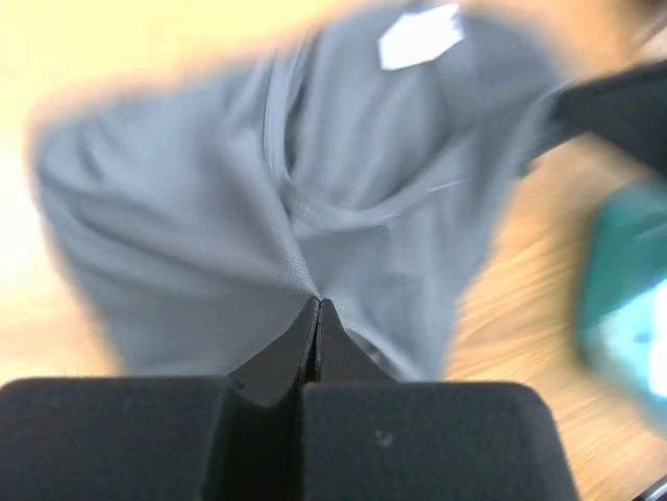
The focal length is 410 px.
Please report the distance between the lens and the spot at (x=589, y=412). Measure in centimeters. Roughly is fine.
Approximately 42 cm.
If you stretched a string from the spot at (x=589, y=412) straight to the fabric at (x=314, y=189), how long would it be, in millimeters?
Somewhere around 380 mm.
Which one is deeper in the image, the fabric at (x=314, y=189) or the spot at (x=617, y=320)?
The spot at (x=617, y=320) is further away.
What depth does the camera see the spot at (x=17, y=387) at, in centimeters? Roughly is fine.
Somewhere near 3 cm.
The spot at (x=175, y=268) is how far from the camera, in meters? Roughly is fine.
The spot at (x=175, y=268) sits about 0.22 m away.
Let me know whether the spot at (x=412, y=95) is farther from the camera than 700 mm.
No
